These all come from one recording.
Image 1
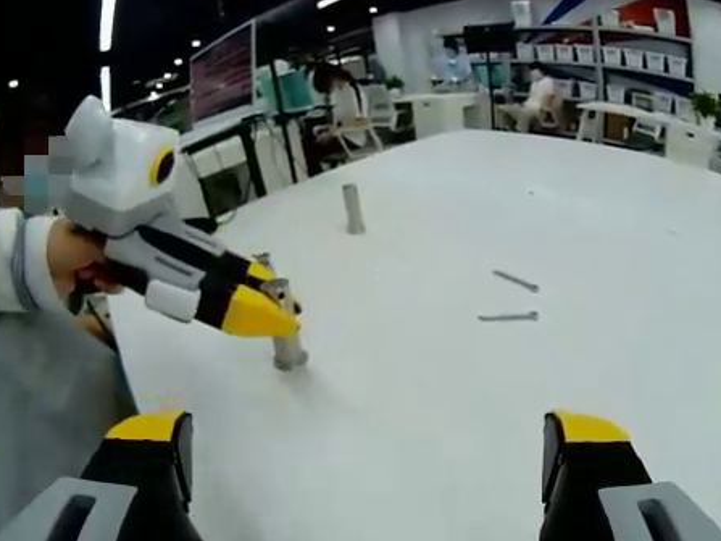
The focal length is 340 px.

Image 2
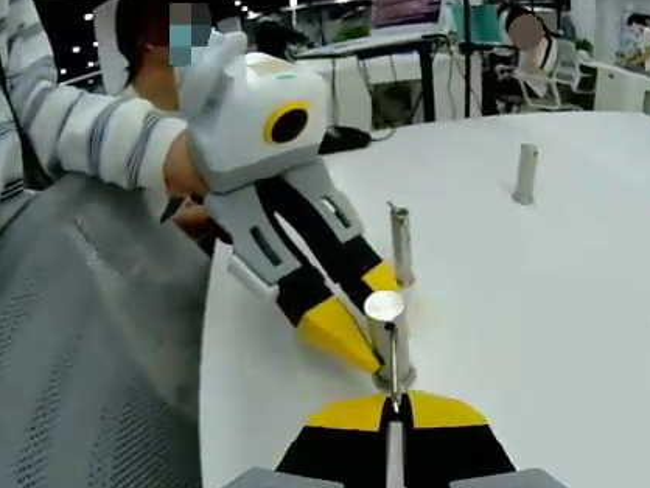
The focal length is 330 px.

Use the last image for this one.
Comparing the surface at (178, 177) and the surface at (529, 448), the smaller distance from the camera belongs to the surface at (529, 448).
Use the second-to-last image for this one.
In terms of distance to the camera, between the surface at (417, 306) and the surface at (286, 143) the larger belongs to the surface at (286, 143).
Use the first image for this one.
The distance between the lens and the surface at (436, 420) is 19.9 cm.
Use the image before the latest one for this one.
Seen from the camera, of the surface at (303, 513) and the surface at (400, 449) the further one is the surface at (400, 449).
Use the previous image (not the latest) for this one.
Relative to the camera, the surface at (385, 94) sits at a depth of 339.3 cm.
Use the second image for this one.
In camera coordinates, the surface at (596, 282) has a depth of 20.0 cm.
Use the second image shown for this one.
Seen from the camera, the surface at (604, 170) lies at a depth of 34.7 cm.
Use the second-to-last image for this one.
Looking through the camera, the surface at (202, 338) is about 30.8 cm away.
